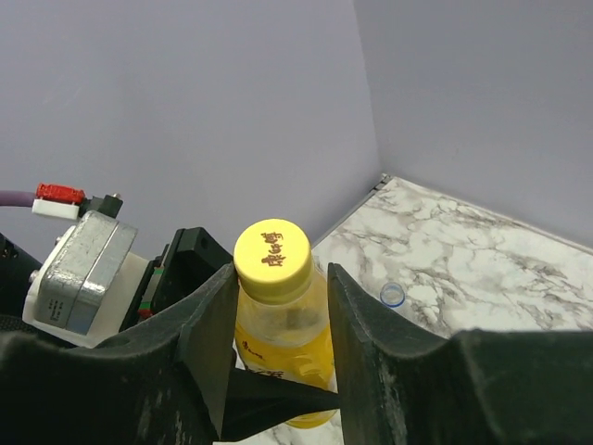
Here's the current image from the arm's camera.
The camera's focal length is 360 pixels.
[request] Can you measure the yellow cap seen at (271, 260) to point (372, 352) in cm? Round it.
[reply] approximately 8 cm
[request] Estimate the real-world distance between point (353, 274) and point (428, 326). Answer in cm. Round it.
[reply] approximately 19 cm
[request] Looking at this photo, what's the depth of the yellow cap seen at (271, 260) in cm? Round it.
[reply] approximately 13 cm
